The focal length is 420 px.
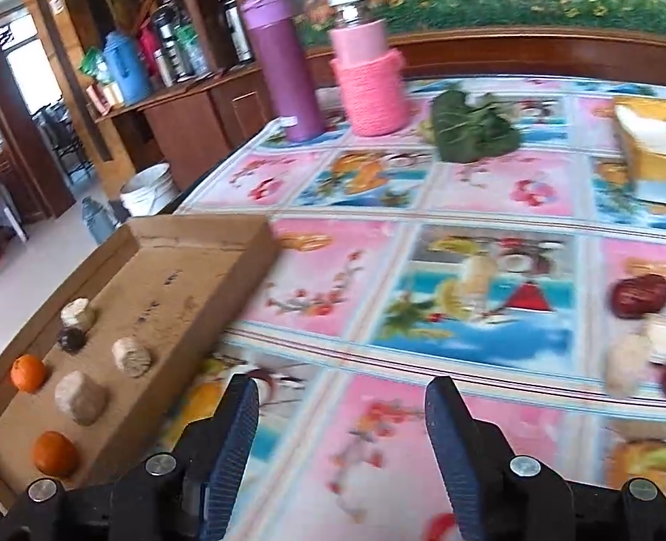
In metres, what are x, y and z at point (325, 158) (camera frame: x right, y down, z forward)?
(-0.009, -0.137, 0.499)

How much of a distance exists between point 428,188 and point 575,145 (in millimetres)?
184

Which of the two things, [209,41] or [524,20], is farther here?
[209,41]

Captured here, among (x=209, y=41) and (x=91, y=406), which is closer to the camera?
(x=91, y=406)

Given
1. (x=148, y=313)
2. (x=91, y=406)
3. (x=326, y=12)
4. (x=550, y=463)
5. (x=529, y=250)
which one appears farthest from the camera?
(x=326, y=12)

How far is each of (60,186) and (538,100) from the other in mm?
3924

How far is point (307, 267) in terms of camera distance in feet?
1.111

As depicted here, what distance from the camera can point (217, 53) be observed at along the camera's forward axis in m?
1.502

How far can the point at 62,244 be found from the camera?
2.619m

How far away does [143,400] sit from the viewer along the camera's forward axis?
8.86 inches

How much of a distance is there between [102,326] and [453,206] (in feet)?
1.111

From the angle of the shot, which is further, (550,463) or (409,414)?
(409,414)

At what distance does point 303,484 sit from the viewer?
0.640 feet

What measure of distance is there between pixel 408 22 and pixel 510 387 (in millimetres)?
1346

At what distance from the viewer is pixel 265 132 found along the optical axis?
0.615m

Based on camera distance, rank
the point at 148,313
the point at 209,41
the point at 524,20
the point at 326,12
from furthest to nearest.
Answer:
the point at 209,41 > the point at 326,12 > the point at 524,20 > the point at 148,313

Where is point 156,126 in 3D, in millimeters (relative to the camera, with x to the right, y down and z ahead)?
(-789, -644, 1668)

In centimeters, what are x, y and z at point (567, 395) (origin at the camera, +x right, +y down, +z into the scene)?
(12.6, 6.7, 19.2)

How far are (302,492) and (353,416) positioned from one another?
0.170ft

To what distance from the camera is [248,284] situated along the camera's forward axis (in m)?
0.322

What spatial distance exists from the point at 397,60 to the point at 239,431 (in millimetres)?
483

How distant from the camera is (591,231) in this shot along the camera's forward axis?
0.279 meters

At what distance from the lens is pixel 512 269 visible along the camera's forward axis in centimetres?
27.4
